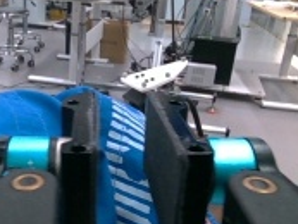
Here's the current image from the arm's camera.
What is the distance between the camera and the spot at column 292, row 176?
1.93 m
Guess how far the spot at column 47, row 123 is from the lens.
0.16 m
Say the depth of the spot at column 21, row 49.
3.36 m
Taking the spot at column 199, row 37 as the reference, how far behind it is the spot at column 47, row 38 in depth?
1.28 m
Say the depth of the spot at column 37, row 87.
2.73 m
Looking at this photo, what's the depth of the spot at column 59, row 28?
4.66 m
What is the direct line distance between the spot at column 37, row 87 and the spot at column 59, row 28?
2.15 m
